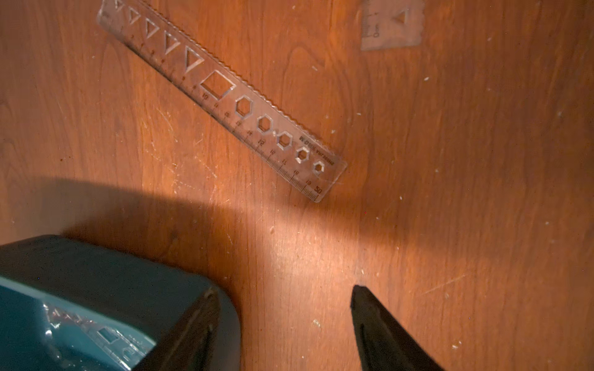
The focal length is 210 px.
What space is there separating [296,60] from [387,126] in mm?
66

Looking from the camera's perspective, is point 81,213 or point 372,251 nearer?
point 372,251

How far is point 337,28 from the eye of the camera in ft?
0.39

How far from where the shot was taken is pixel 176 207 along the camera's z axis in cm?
16.1

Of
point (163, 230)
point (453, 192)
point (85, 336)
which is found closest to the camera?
point (453, 192)

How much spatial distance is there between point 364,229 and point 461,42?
108 mm

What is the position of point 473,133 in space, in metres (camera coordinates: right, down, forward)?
(0.101, -0.025, 0.113)

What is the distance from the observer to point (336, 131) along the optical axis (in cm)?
12.8

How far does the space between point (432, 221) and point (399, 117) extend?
0.201ft

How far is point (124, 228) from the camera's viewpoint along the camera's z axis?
0.17 m

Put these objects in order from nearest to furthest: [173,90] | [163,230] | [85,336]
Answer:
[173,90] → [163,230] → [85,336]

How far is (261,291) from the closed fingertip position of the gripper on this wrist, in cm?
7.0

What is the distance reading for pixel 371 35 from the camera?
0.12m

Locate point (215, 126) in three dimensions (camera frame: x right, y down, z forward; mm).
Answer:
(-51, -37, 145)

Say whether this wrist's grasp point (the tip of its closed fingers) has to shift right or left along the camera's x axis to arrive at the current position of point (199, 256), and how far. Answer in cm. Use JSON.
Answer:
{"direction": "left", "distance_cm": 7.1}

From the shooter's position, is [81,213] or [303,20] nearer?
[303,20]

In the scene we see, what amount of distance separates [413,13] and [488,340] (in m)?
0.18

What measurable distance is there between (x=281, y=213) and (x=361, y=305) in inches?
2.74

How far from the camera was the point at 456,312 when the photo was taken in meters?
0.13

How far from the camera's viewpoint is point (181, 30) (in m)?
0.14

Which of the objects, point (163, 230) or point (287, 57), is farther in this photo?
point (163, 230)

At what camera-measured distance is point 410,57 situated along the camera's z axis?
0.374ft

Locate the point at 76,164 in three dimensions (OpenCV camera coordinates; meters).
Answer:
(-0.180, -0.015, 0.176)

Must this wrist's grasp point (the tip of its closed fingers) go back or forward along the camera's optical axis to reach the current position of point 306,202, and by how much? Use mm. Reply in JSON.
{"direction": "forward", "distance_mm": 44}

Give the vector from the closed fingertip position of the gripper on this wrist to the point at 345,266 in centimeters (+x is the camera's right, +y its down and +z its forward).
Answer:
(3.7, 0.2, 4.5)

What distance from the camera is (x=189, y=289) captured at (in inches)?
5.45

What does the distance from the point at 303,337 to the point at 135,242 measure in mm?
154
